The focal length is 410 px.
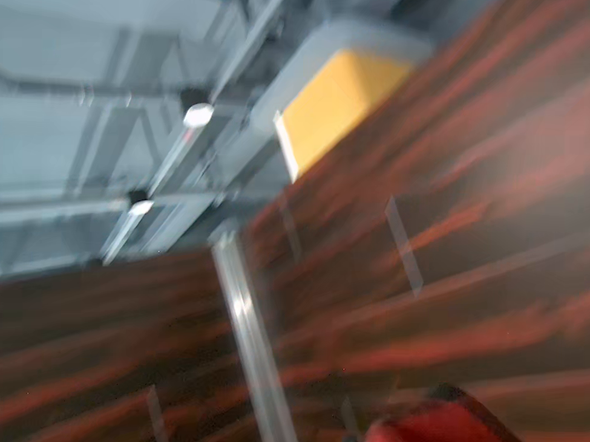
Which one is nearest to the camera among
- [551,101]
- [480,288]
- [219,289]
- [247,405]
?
[551,101]

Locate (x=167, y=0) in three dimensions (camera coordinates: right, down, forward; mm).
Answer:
(-657, -1107, 2316)

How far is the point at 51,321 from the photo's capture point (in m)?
0.702

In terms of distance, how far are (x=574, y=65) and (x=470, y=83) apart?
10.0 cm

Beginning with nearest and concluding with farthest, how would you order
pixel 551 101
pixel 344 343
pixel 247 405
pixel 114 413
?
pixel 551 101
pixel 344 343
pixel 114 413
pixel 247 405

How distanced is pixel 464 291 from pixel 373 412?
24.0cm

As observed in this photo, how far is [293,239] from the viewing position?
2.238 ft

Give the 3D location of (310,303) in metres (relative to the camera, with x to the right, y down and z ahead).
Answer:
(0.031, 0.126, 0.661)

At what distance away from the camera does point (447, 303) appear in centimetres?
44.6

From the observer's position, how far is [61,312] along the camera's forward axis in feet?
2.340

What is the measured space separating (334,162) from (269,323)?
1.083 ft

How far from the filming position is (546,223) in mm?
348

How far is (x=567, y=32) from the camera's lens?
32.3 centimetres

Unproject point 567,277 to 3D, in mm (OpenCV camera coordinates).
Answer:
(250, 49, 338)

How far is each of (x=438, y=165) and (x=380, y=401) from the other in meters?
0.314

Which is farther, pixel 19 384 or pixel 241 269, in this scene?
pixel 241 269

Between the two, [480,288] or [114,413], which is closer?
[480,288]

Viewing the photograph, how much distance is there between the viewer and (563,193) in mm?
334

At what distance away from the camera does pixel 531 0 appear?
1.132ft

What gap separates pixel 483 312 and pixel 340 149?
282mm

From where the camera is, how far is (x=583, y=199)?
0.321m

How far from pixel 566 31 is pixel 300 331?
541 millimetres

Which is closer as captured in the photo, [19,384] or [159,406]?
[19,384]
